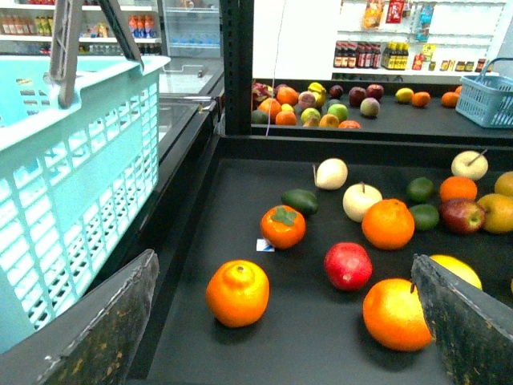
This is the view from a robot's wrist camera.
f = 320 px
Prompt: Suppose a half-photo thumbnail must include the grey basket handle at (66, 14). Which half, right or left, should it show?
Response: Left.

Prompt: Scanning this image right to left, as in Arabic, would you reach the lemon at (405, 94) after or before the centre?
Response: Before.

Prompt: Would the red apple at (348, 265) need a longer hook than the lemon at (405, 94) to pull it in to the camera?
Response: No.

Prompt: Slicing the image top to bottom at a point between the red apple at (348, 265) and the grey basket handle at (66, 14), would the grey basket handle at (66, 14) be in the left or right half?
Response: Left.

